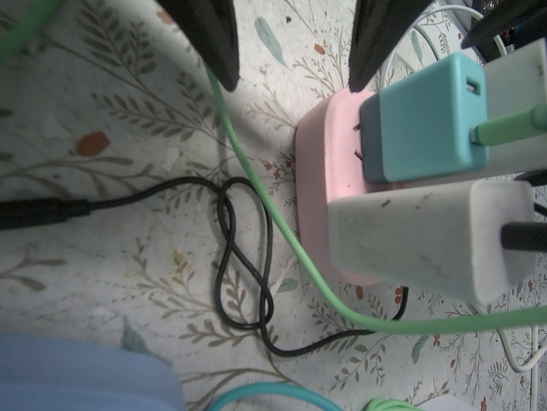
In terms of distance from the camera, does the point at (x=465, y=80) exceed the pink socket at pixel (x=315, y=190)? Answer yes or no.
no
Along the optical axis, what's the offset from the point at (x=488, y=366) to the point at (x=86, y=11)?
roughly -5.7 inches
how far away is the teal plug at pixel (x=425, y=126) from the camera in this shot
roughly 3.4 inches
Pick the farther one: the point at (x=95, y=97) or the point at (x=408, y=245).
the point at (x=95, y=97)
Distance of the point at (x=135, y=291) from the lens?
roughly 3.8 inches
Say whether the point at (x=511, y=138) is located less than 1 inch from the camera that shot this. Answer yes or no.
no
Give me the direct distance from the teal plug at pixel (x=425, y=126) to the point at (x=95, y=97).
roughly 5.0 inches
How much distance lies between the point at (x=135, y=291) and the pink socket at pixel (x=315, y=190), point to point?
roughly 3.4 inches
